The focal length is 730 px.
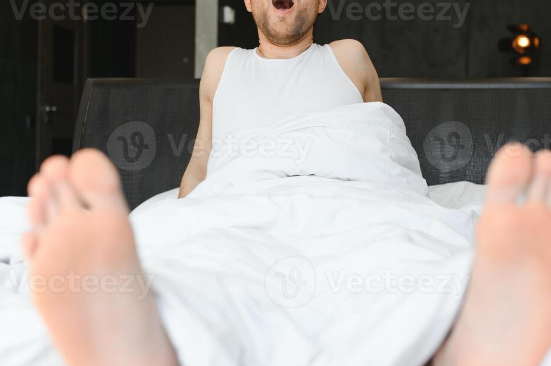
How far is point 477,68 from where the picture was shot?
495 centimetres

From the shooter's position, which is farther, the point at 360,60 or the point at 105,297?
the point at 360,60

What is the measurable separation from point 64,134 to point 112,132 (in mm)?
3577

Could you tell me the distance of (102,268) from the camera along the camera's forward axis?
69 cm

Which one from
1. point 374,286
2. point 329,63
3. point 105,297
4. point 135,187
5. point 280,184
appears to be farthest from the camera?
point 135,187

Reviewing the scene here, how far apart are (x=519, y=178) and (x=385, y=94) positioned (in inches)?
58.8

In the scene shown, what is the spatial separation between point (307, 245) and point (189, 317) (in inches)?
13.4

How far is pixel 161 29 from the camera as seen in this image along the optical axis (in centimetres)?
695

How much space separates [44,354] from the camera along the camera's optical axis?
79 cm

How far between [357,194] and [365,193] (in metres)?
0.02

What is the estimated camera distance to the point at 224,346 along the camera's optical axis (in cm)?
72

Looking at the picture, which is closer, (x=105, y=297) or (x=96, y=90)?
(x=105, y=297)

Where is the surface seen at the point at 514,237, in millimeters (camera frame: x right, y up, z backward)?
(229, -53, -687)

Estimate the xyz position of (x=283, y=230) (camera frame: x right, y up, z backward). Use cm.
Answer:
(1, -7, -108)

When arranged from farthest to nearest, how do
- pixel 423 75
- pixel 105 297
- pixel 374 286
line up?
pixel 423 75 → pixel 374 286 → pixel 105 297

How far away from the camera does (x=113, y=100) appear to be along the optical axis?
7.58 ft

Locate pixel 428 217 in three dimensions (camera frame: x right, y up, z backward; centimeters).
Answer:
(21, -5, -101)

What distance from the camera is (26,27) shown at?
5.19 meters

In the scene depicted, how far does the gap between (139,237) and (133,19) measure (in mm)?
6124

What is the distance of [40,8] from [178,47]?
1768 mm

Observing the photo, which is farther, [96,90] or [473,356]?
[96,90]

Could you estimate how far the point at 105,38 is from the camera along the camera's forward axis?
6.43 m

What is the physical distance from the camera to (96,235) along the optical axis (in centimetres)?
69
